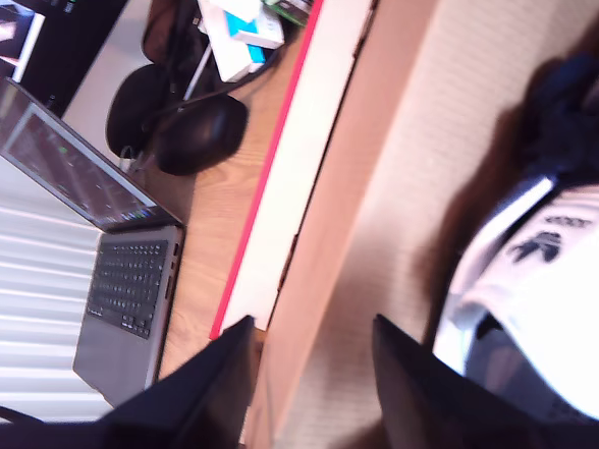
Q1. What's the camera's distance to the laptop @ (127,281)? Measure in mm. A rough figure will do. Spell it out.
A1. Five hundred seventy-seven millimetres.

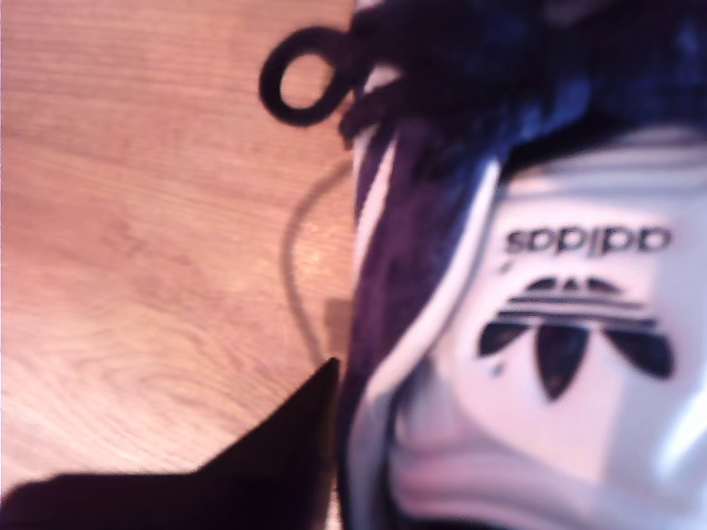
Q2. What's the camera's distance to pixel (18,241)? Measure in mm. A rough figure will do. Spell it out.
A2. One hundred ninety millimetres.

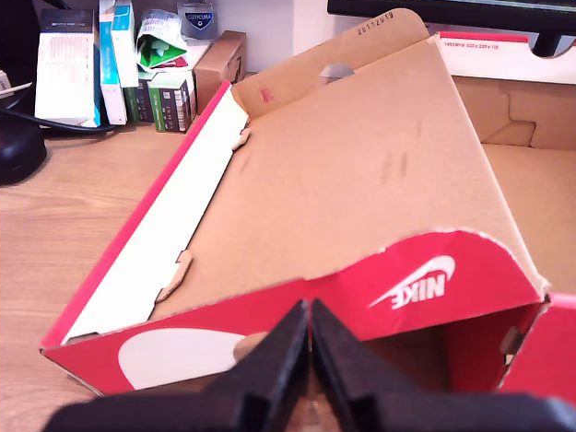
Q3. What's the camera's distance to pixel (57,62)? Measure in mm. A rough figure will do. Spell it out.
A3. Four hundred two millimetres.

